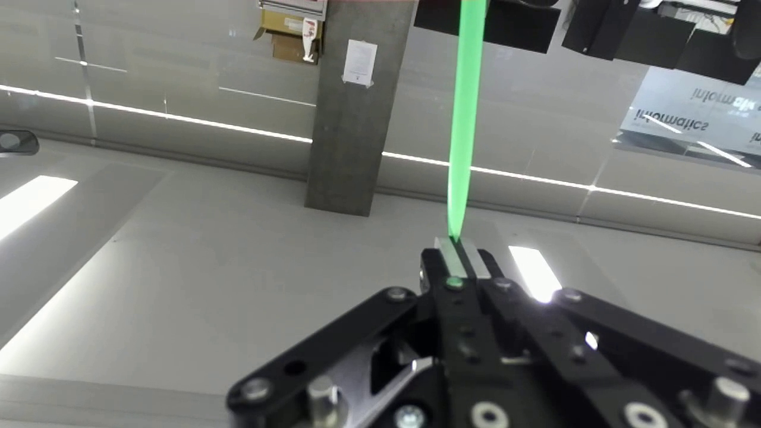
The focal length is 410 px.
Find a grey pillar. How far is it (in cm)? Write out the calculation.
Location: (351, 142)
Edge pixels: (317, 97), (392, 108)
Size in pixels = √((392 − 317)² + (108 − 97)²) = 76 px
Real size ≈ 57.8 cm
Depth = focal length × real size / size in pixels = 410 × 57.8 / 76 = 311.8 cm
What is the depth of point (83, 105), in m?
3.59
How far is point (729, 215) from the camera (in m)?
4.55
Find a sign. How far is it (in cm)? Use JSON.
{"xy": [689, 107], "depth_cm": 392.5}
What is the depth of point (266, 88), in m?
3.56
